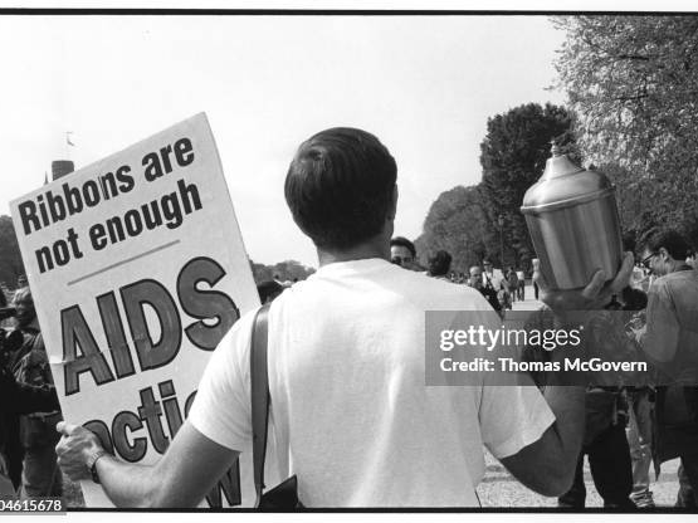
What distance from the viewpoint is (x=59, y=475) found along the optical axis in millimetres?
4723

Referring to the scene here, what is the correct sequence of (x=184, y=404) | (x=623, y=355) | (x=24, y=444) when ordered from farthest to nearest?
1. (x=24, y=444)
2. (x=623, y=355)
3. (x=184, y=404)

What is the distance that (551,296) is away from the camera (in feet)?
5.10

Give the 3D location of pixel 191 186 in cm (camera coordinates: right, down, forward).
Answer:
(-39, -19, 220)

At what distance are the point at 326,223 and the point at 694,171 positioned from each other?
2.93 m

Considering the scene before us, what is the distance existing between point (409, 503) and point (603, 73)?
3.76 metres

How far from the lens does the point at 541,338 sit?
2.54 m

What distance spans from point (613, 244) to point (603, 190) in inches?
7.3

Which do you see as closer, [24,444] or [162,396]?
[162,396]

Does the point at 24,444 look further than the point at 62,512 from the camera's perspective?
Yes

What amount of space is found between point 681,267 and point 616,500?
45.2 inches

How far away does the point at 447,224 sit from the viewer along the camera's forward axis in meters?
4.93

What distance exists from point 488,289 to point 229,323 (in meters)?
3.61

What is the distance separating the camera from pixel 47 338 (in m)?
2.28

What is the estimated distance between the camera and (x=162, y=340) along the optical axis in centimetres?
221

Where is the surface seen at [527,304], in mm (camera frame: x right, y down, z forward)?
(675, 164, 3323)

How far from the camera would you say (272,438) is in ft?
5.05

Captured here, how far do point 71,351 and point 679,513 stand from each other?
2.35m

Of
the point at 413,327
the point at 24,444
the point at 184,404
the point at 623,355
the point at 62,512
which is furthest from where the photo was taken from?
the point at 24,444

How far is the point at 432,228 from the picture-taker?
179 inches

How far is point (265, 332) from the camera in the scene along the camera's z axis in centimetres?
148

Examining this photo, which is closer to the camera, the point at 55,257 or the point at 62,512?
the point at 55,257

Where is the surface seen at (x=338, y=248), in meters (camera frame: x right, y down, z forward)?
(-0.02, -0.02, 1.54)
